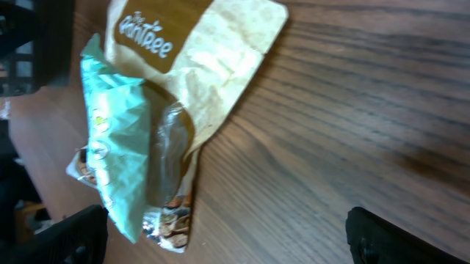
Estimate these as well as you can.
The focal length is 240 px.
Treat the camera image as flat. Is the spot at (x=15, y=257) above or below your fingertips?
below
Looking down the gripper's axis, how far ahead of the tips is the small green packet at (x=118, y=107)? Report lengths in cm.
4.5 cm
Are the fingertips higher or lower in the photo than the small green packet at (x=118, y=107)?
lower
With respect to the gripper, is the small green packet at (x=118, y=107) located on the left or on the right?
left
